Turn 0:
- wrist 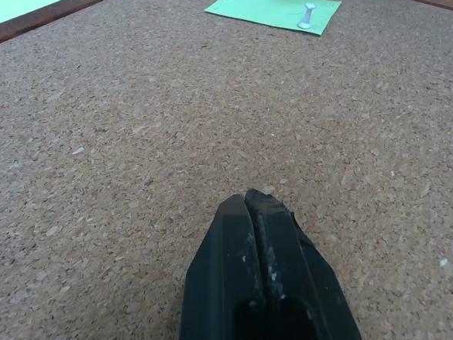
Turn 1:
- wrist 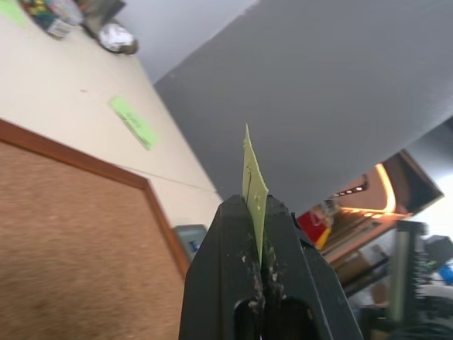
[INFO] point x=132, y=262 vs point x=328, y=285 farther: point x=132, y=262
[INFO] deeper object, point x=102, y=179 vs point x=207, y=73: point x=207, y=73
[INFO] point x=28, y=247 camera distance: 14.7 cm
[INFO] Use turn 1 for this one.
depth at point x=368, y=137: 87.2 cm
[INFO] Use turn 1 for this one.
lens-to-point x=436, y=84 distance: 85.8 cm
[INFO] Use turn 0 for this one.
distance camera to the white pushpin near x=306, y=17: 18.8 cm
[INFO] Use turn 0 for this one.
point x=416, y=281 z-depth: 9.3 cm
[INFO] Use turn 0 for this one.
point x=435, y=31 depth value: 18.7 cm
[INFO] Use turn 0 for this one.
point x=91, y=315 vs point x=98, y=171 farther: point x=98, y=171
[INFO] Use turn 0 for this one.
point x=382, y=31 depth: 18.6 cm
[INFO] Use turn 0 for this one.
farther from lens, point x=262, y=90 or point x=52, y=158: point x=262, y=90
